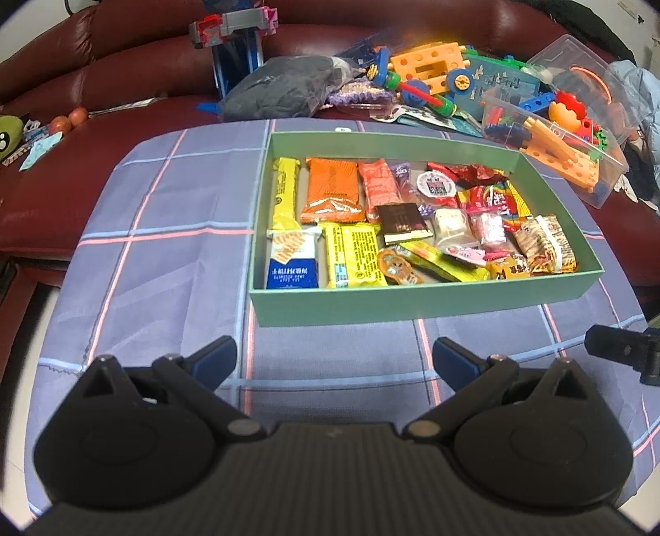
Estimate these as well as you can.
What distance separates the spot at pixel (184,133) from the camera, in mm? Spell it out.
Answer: four hundred seventy-one millimetres
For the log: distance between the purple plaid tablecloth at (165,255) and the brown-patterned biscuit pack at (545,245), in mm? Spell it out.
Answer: four hundred twenty-nine millimetres
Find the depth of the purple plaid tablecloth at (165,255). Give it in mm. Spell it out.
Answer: three hundred one millimetres
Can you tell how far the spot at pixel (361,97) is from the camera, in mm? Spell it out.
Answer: five hundred eighty-two millimetres
